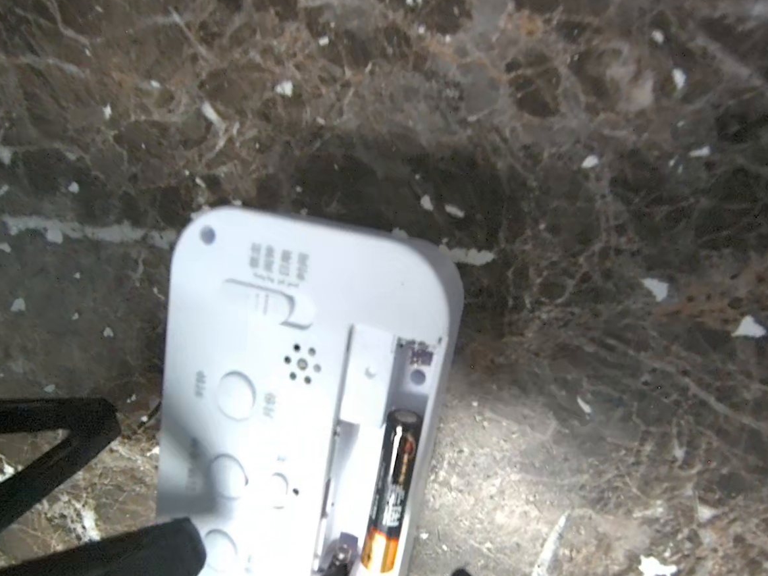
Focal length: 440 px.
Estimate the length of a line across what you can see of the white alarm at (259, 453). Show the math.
Real size ≈ 7.5 cm
Opposite edges: (161, 434), (423, 487)
Size in pixels = sqrt((423 - 161)^2 + (487 - 434)^2) = 267 px
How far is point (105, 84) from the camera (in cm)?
16.2
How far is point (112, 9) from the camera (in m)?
0.16
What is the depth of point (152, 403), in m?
0.18
